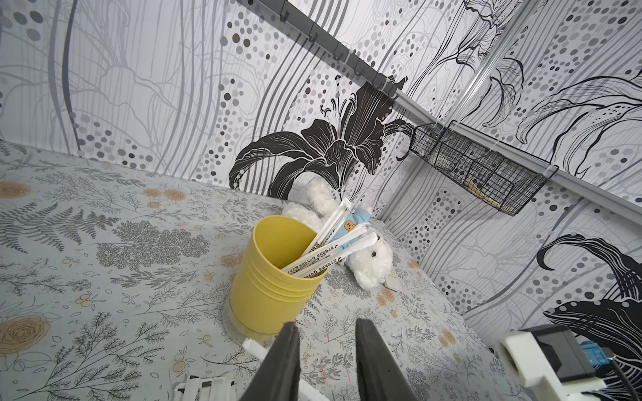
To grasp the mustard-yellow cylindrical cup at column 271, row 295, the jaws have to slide left.
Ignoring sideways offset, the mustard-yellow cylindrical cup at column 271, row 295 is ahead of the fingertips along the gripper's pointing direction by 0.14 m.
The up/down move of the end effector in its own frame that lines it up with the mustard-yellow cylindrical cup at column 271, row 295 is 0.13 m down.
